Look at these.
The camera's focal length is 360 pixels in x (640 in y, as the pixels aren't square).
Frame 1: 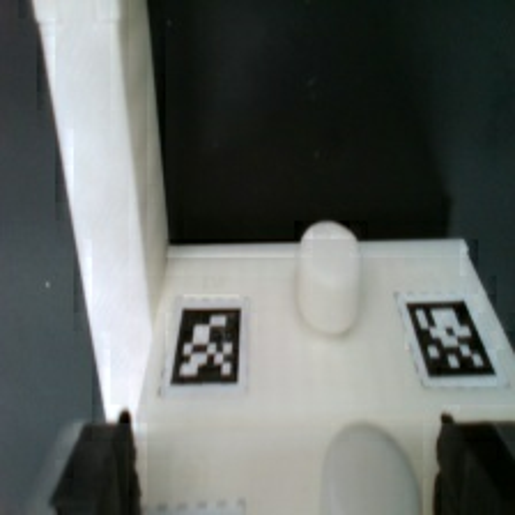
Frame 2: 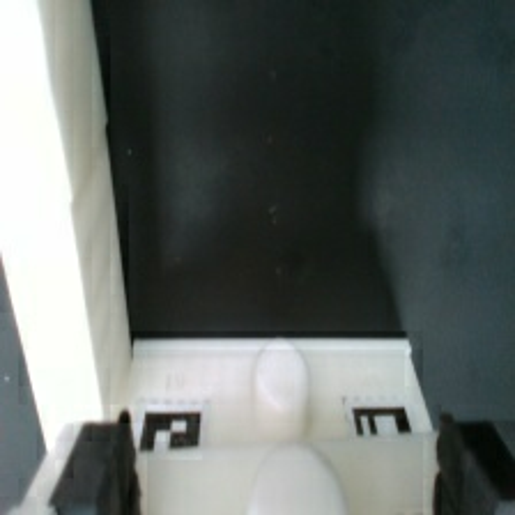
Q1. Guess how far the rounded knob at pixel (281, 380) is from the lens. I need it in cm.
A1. The rounded knob at pixel (281, 380) sits about 11.0cm away.

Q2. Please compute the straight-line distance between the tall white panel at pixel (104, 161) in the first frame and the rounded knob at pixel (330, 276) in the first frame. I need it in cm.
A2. 6.8cm or so.

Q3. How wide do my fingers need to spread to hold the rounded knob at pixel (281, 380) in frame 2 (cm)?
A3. About 1.6cm, judging by the image.

